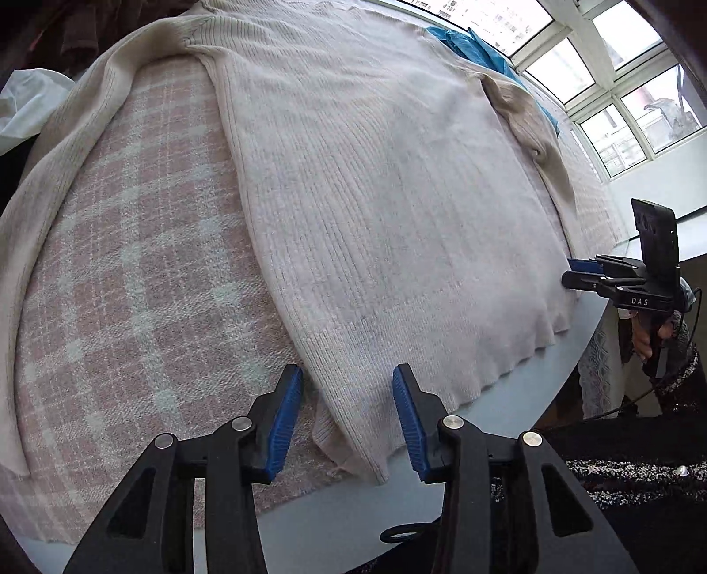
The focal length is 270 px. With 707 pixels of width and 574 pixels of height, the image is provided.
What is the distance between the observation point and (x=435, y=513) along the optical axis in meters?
0.132

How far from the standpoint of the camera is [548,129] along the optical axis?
0.278 meters

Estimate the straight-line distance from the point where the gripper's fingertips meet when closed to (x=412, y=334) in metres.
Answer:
0.041

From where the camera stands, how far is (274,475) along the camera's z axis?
2.56 inches

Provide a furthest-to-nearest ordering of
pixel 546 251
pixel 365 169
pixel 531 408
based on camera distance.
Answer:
pixel 546 251
pixel 531 408
pixel 365 169

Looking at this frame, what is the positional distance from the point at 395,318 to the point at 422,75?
281 millimetres

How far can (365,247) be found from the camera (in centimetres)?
13.8

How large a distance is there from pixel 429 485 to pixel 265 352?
0.131 m

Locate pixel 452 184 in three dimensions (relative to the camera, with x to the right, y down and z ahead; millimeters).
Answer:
(80, -89, 187)

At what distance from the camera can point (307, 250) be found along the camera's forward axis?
0.128m

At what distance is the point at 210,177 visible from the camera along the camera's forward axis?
126 millimetres

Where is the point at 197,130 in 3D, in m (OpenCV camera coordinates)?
(-0.096, -0.107, 0.128)

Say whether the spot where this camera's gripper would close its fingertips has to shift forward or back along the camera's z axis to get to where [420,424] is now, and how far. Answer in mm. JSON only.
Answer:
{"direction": "back", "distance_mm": 51}

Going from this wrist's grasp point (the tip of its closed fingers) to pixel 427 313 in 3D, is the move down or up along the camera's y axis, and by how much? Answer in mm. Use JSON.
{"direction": "up", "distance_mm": 26}

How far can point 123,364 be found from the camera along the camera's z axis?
9.3 centimetres

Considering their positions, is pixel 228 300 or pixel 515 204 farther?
pixel 515 204

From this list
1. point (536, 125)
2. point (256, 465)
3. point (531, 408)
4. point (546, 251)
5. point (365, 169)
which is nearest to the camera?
point (256, 465)

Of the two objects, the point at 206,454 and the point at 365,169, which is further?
the point at 365,169

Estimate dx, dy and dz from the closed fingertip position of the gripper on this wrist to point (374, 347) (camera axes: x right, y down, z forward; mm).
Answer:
(12, -11, 2)

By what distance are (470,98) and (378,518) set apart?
1.414 ft

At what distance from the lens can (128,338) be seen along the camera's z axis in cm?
9.6

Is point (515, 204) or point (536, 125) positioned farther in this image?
point (536, 125)

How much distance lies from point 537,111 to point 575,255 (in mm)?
244

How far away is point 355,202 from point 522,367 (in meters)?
0.188

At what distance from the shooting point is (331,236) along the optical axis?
0.434 ft

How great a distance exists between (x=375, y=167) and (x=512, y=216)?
0.498ft

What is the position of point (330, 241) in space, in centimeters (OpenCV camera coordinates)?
(-0.9, -2.8, 13.2)
